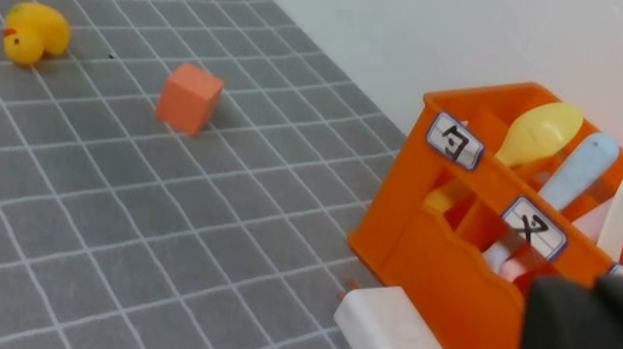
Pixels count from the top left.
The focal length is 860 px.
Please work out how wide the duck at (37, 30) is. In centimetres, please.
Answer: 5.0 cm
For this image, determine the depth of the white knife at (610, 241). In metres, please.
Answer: 0.493 m
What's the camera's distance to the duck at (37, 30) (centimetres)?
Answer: 64.6 cm
